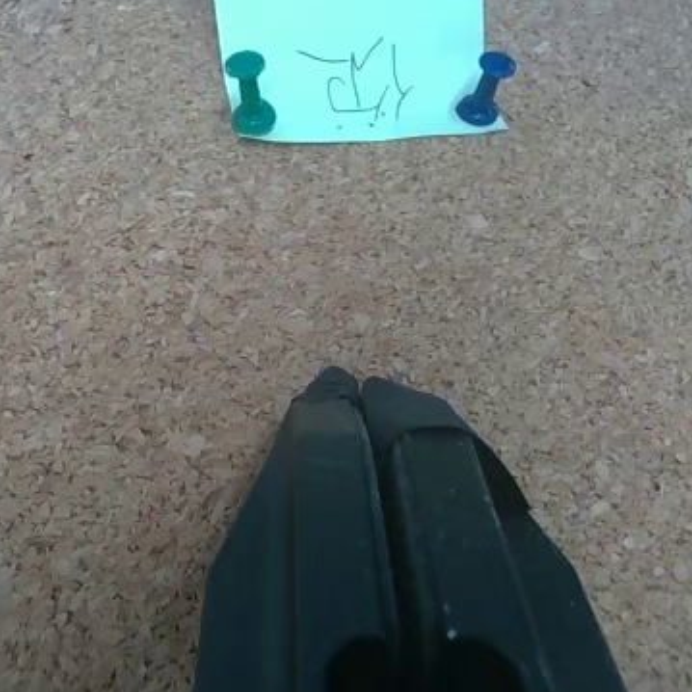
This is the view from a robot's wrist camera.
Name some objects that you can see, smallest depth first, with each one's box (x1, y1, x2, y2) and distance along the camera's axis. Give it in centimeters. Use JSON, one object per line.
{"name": "green push pin", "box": [226, 50, 276, 137], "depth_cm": 13.4}
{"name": "blue push pin", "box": [457, 50, 517, 127], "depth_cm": 14.2}

